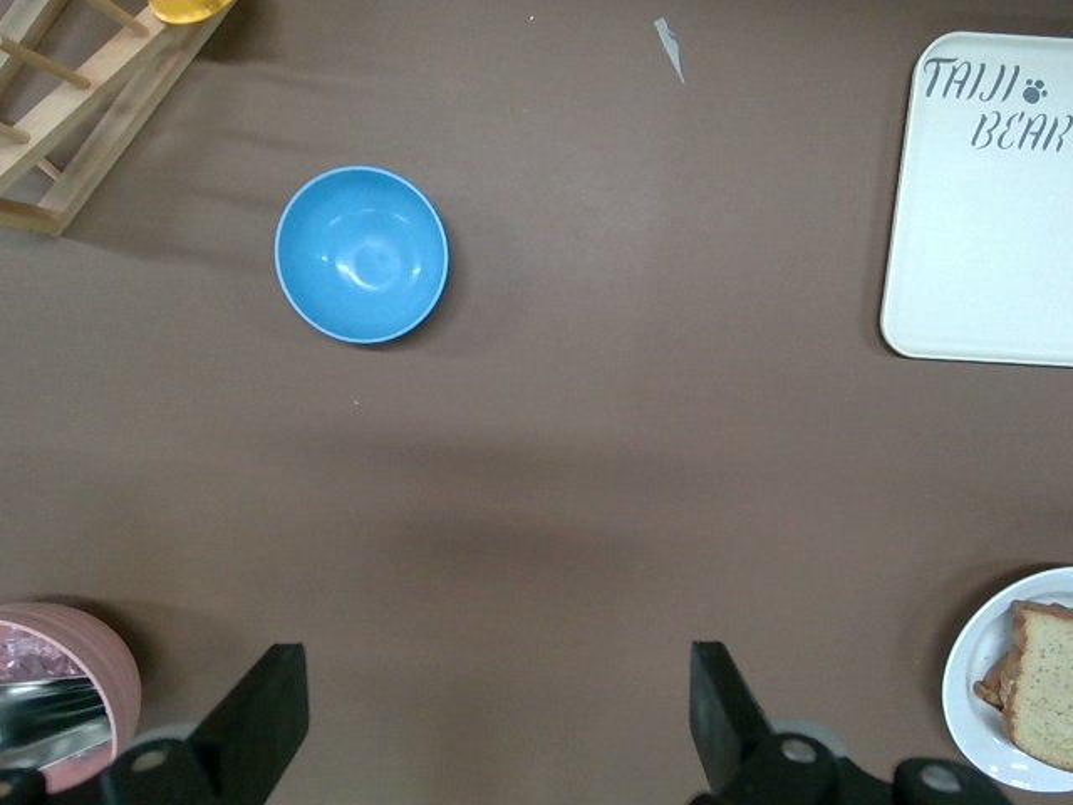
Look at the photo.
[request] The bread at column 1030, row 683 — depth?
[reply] About 0.561 m
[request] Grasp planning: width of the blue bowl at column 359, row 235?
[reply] About 0.132 m
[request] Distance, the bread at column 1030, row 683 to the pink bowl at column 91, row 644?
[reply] About 0.796 m
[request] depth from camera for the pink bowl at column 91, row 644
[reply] About 0.526 m
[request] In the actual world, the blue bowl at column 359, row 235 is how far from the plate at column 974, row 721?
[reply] About 0.711 m
